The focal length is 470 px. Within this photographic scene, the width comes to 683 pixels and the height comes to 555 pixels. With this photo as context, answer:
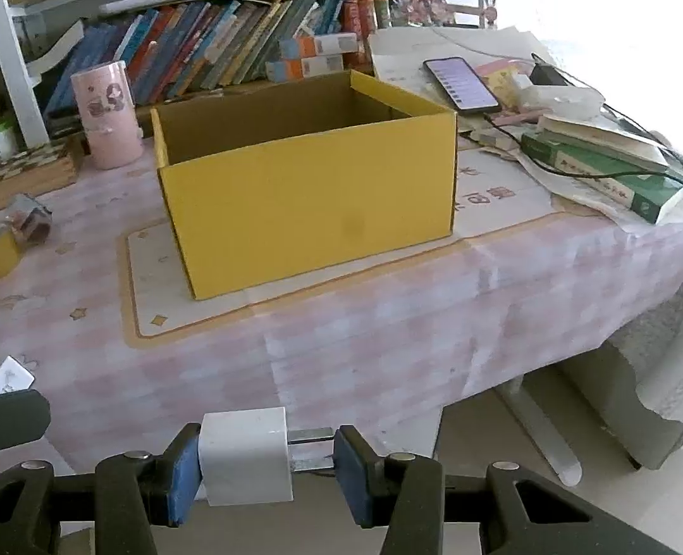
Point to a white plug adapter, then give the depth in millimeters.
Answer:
(245, 463), 121 millimeters

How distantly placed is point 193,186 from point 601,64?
5.250ft

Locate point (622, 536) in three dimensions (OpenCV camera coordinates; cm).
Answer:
(4.7, 3.9, 5.8)

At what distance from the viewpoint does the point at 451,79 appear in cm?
71.9

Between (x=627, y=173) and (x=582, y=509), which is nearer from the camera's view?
(x=582, y=509)

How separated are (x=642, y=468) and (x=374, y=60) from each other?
1.150 meters

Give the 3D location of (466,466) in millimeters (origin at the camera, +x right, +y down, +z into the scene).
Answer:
(315, 444, 1056)

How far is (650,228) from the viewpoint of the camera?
1.522ft

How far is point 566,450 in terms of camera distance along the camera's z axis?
104.6 centimetres

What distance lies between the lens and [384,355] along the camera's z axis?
407 mm

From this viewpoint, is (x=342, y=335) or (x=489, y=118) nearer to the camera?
(x=342, y=335)

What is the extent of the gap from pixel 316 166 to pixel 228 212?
7.4cm

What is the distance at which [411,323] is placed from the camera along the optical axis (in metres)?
0.401

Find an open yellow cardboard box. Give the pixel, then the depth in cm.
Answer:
(307, 200), 36.3 cm

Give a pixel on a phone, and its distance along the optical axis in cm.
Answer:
(462, 83), 71.0 cm

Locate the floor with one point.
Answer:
(664,504)

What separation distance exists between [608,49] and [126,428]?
182.5 cm

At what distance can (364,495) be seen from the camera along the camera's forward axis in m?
0.094

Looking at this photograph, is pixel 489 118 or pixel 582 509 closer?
pixel 582 509

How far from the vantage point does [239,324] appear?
351 millimetres

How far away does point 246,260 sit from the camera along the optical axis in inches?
14.66
